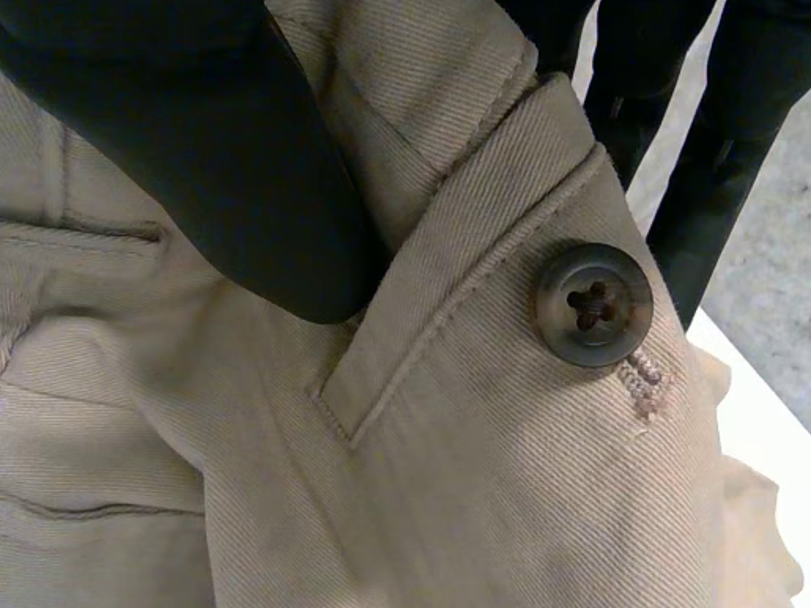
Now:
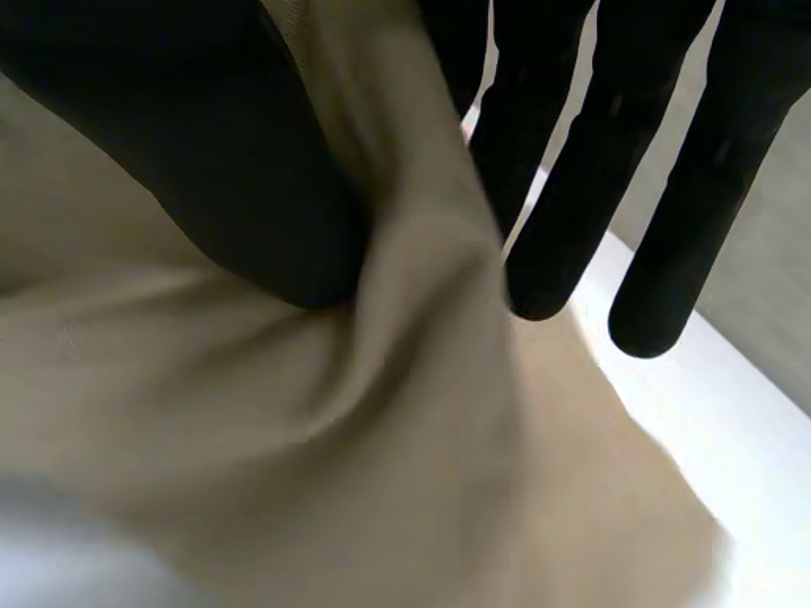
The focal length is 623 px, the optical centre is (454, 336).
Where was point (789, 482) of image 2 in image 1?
[722, 424]
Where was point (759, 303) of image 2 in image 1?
[726, 271]
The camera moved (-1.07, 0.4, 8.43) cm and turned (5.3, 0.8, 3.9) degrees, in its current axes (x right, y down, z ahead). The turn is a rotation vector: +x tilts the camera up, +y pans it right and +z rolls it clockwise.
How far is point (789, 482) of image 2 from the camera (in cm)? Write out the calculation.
Same point in image 1: (722, 424)
Lens distortion: small
Corrected for the turn = (722, 424) rotated by (-5.3, -0.8, -3.9) degrees = (723, 464)
Parallax in x = 723 − 789 = -66 px
Pixels from centre = 723 − 454 = 269 px
Depth = (focal length × move right − pixels from centre × move ahead) ÷ parallax = (623 × (-1.07) − 269 × 8.43) ÷ (-66) = (-666.61 − 2267.67) ÷ (-66) = -2934.28 ÷ (-66) = 44.5 cm
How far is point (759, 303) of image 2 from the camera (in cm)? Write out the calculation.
Same point in image 1: (726, 271)
Lens distortion: small
Corrected for the turn = (726, 271) rotated by (-5.3, -0.8, -3.9) degrees = (711, 311)
Parallax in x = 711 − 759 = -48 px
Pixels from centre = 711 − 454 = 257 px
Depth = (focal length × move right − pixels from centre × move ahead) ÷ parallax = (623 × (-1.07) − 257 × 8.43) ÷ (-48) = (-666.61 − 2166.51) ÷ (-48) = -2833.12 ÷ (-48) = 59.0 cm
